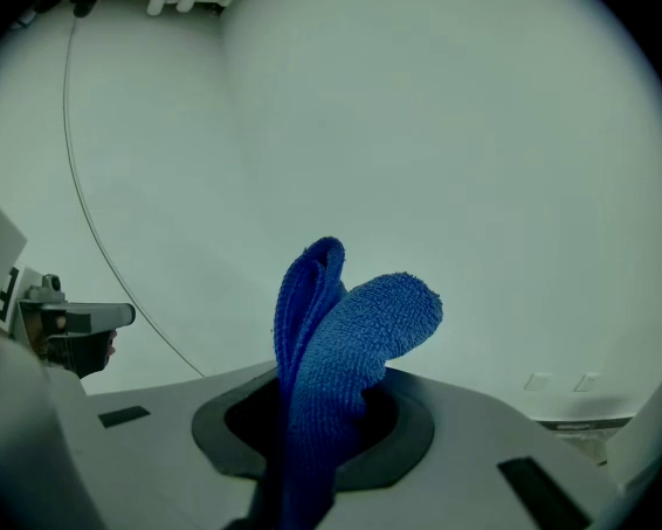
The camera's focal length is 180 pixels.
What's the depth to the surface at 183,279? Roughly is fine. The z-distance from the camera to the surface at 183,279 is 24 inches.
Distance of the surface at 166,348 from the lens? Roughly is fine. The range from the camera to the surface at 166,348 is 21 inches.
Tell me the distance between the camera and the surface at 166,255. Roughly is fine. The z-distance from the camera to the surface at 166,255 is 22 inches.
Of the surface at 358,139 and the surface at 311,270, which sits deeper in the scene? Between the surface at 358,139 and the surface at 311,270, the more distant from the lens is the surface at 358,139.
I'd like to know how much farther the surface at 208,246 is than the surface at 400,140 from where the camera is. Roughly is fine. The difference in camera distance, the surface at 208,246 minus the surface at 400,140, is 11 inches.
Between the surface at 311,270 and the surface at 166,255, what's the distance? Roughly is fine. Between the surface at 311,270 and the surface at 166,255, the distance is 32 inches.
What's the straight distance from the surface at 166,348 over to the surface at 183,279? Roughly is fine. From the surface at 166,348 to the surface at 183,279 it is 12 inches.
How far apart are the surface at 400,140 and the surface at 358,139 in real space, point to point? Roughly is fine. The surface at 358,139 lies at a distance from the surface at 400,140 of about 5 inches.
